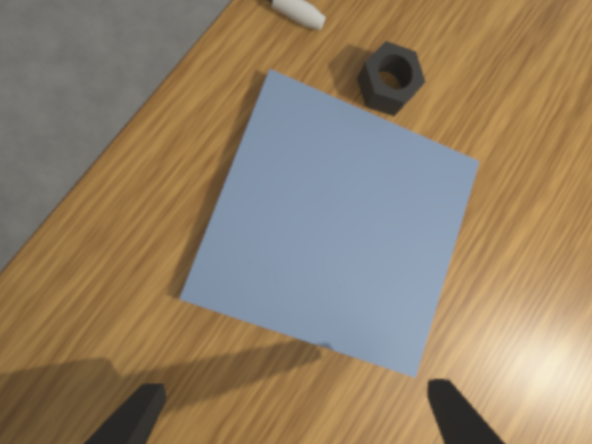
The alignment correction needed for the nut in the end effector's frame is 5 cm to the right and 11 cm up.
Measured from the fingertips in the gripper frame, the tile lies 2 cm to the right, 4 cm up and 5 cm forward.
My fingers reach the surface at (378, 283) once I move 4 cm to the right, 2 cm up and 4 cm forward.
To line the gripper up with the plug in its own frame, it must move 13 cm up.
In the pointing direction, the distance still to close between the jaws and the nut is 9 cm.
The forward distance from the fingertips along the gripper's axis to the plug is 9 cm.
